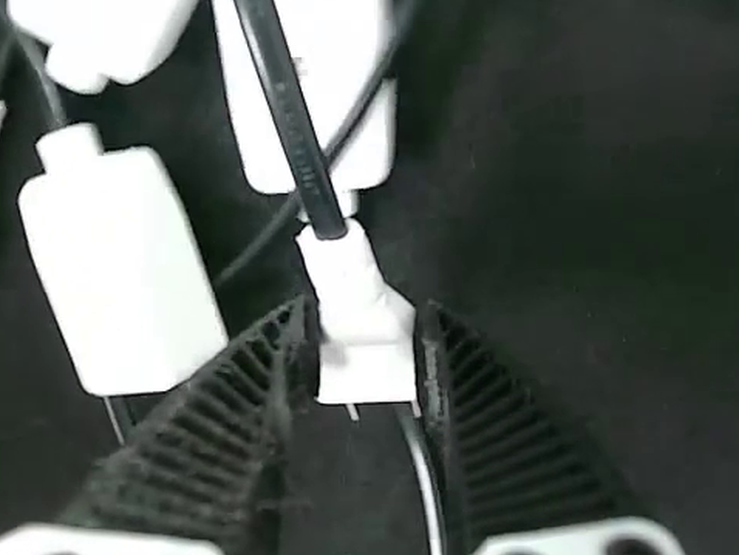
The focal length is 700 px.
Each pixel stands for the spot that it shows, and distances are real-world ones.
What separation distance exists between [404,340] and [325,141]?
0.135 feet

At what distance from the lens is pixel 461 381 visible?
111 millimetres

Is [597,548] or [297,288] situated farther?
[297,288]

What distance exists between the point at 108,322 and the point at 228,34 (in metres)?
0.064

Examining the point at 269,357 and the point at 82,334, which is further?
the point at 82,334

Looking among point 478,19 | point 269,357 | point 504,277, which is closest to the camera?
point 269,357

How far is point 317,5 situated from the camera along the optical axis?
0.125 meters

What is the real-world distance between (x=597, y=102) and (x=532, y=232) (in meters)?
0.031

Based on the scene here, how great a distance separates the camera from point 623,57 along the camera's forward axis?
0.139 metres

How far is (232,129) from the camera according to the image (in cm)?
15.4

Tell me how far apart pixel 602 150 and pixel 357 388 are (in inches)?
2.84

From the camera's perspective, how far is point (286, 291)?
16.7 cm

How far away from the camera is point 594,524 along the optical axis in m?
0.083

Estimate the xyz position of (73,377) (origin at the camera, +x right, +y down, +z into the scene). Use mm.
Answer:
(-74, 25, 182)

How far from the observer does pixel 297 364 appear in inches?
4.60

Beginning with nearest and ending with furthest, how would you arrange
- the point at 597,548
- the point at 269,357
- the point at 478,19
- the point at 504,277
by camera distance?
the point at 597,548, the point at 269,357, the point at 478,19, the point at 504,277

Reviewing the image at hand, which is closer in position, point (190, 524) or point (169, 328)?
point (190, 524)

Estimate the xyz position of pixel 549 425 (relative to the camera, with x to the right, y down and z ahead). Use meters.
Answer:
(0.025, 0.021, 0.099)

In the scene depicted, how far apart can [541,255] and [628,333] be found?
2.8cm

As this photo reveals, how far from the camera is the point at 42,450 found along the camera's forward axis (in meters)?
0.192

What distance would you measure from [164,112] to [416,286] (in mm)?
68

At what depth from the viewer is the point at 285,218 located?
15.6 centimetres

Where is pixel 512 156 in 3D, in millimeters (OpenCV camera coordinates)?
(31, -26, 150)
